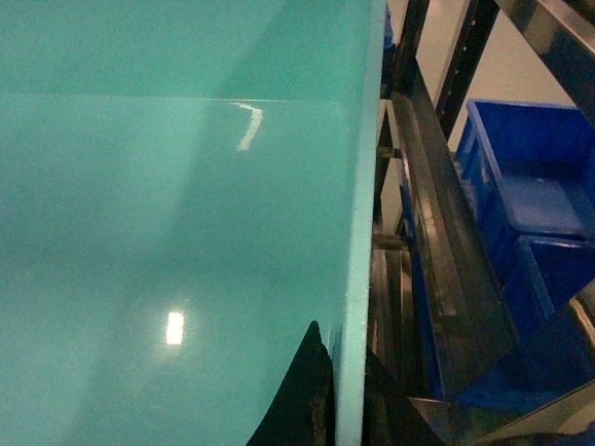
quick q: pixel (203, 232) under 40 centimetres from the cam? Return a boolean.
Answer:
true
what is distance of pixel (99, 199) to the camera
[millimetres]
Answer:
198 millimetres, roughly.
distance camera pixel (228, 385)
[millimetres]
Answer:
Roughly 155 millimetres from the viewpoint.
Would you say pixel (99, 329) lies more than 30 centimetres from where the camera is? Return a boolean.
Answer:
false
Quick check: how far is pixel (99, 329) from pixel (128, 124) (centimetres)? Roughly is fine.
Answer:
Close to 11 centimetres.
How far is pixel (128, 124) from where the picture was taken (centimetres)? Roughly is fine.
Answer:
Pixel (128, 124) sits about 21 centimetres away.
